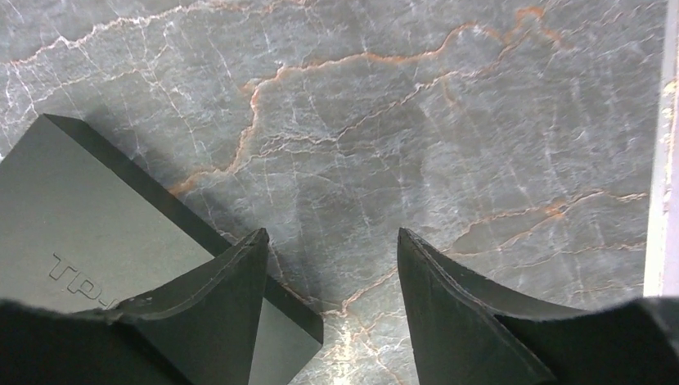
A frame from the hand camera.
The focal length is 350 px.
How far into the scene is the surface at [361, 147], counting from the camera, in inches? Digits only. 7.1
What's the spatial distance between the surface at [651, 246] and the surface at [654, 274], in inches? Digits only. 0.6
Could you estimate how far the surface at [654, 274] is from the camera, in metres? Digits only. 0.194
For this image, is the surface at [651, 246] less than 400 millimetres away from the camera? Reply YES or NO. YES.
